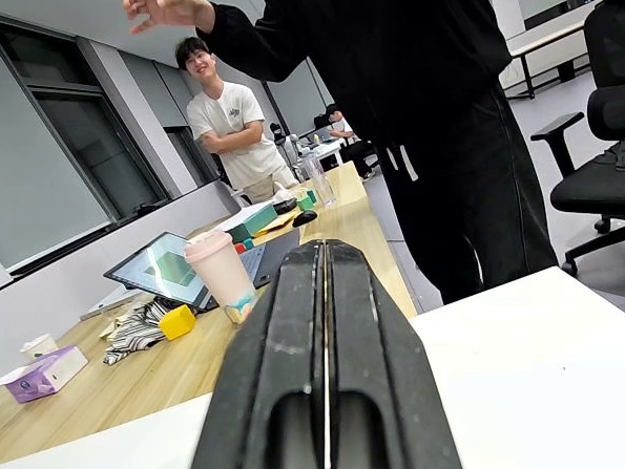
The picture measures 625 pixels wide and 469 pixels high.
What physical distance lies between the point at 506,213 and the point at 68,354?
1.051 metres

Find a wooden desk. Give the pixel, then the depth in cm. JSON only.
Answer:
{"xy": [103, 392], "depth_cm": 61.7}

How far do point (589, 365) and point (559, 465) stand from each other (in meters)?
0.091

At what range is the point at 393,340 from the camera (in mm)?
61

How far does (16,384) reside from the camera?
2.340ft

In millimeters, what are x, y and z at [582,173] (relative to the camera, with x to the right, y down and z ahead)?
(907, -204, 1057)

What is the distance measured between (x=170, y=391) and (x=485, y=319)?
0.482m

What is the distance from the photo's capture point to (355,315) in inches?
2.55

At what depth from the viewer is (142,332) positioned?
73.8cm

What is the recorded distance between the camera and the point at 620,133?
1043mm

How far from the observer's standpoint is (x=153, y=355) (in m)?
0.673

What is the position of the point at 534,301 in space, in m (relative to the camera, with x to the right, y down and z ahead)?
(0.236, 0.072, 0.336)

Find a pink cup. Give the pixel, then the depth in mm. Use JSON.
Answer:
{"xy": [221, 272], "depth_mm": 567}

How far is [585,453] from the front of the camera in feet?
0.661

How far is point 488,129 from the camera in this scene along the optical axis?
64.3 centimetres

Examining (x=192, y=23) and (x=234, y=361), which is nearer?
(x=234, y=361)

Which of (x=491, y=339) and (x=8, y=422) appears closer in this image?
(x=491, y=339)

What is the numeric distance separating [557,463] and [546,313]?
0.500ft

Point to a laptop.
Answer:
(172, 270)

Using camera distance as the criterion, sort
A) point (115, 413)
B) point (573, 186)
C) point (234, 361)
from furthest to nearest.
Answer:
point (573, 186) → point (115, 413) → point (234, 361)
